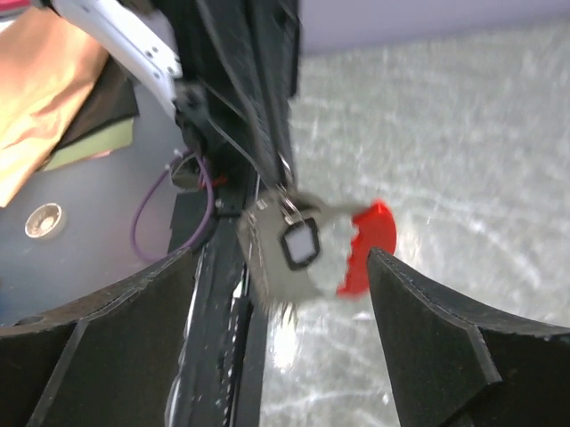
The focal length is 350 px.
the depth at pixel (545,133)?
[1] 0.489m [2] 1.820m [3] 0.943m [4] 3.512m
1
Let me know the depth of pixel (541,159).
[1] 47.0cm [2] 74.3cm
1
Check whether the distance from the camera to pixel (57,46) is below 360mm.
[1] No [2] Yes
1
